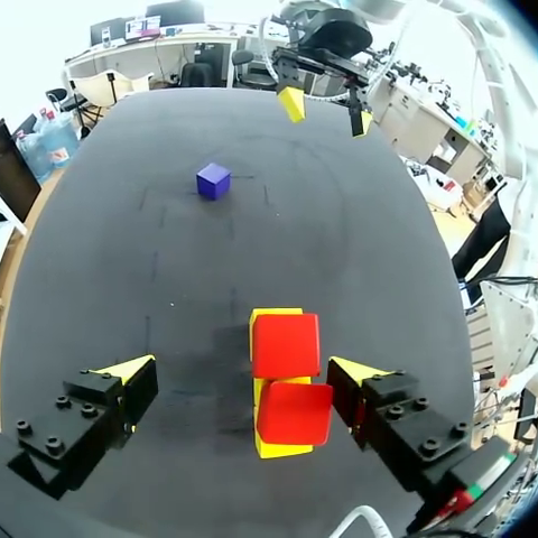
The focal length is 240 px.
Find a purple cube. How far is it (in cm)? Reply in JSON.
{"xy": [213, 178], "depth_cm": 26.4}
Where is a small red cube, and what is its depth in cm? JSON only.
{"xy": [293, 414], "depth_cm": 9.0}
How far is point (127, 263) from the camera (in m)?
0.243
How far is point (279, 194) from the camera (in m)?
0.306
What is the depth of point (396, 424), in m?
0.048
